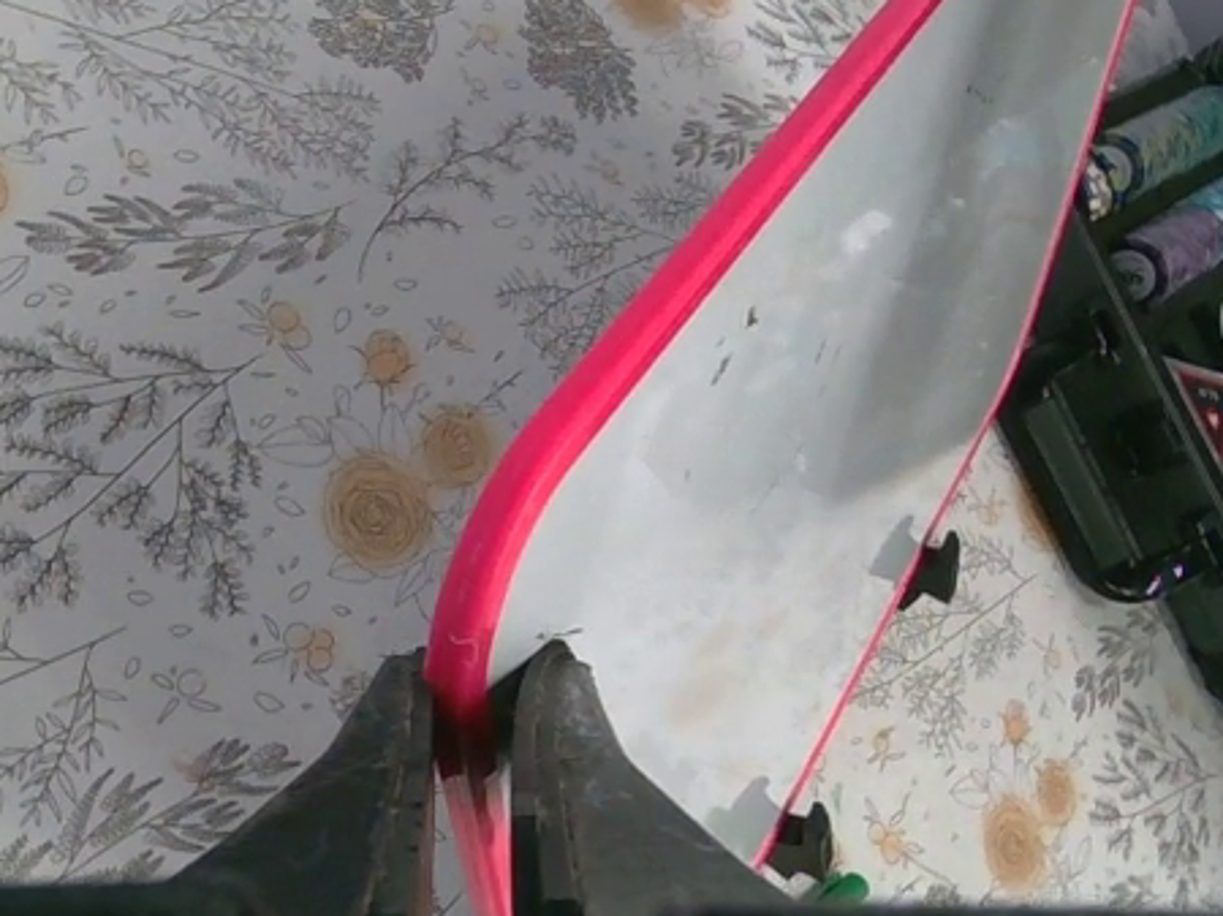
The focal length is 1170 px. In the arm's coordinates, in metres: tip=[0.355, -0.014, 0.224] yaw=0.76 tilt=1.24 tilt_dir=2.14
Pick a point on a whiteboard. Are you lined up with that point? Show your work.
Whiteboard: pixel (816, 392)
Going straight down, the gripper lands at: (123, 816)
Gap right in the picture ≈ 0.071 m
Gap up in the picture ≈ 0.062 m
Picture right, in the arm's axes = (cos(yaw), sin(yaw)) = (cos(0.76), sin(0.76)) = (0.725, 0.689)
Picture up, in the arm's axes = (-sin(yaw), cos(yaw)) = (-0.689, 0.725)
Move = gap right × picture right + gap up × picture up = 0.071 × (0.725, 0.689) + 0.062 × (-0.689, 0.725) = (0.009, 0.094) m
Target = tip + move = (0.355, -0.014) + (0.009, 0.094) = (0.364, 0.080) m
Length of the move = √(0.009² + 0.094²) = 0.094 m
Lined up (within 0.02 m)? 0.094 ≥ 0.02, so no
